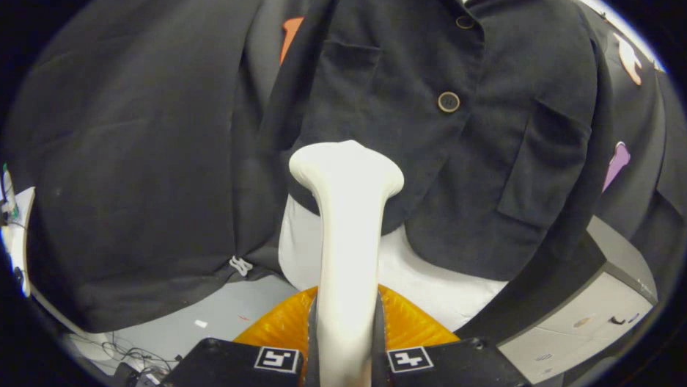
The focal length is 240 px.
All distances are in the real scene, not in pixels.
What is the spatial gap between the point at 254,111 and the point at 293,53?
1.931ft

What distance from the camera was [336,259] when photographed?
11.9 cm

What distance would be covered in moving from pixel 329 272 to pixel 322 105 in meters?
0.224

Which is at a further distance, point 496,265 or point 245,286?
point 245,286

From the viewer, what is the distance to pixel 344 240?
12.4 cm

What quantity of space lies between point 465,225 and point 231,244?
44.86 inches

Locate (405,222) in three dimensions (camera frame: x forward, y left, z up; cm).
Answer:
(26.4, -7.1, -3.8)

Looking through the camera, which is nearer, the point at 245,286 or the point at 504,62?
the point at 504,62

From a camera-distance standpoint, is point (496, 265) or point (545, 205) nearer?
point (545, 205)

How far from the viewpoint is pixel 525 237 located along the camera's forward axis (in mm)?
216

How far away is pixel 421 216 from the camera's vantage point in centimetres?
25.5

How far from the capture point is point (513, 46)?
15.7 cm

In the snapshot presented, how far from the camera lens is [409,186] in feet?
0.801

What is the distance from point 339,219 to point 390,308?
0.205 feet

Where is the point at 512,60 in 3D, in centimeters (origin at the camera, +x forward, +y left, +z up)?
(16.6, -18.6, 17.0)

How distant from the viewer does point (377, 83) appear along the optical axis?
0.763 feet

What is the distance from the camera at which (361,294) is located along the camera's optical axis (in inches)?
4.24

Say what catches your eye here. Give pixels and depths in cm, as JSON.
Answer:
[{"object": "steamer", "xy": [346, 233], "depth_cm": 12.6}]
